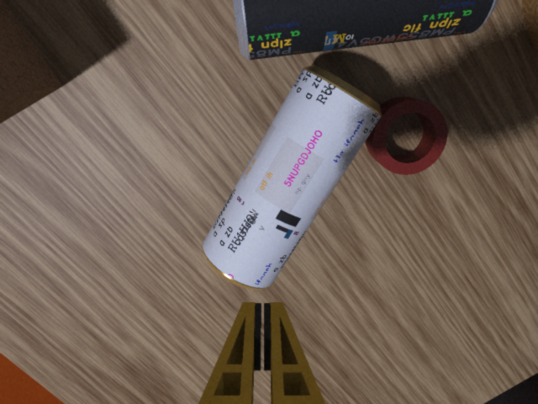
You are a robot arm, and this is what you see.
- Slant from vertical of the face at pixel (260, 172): 39 deg
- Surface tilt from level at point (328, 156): 13 deg
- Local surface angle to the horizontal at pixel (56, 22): 0 deg
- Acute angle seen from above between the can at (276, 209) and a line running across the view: 60 deg
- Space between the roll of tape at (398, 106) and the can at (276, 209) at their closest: 0.2 in
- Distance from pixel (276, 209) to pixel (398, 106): 3.9 in
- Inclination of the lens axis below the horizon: 70 deg
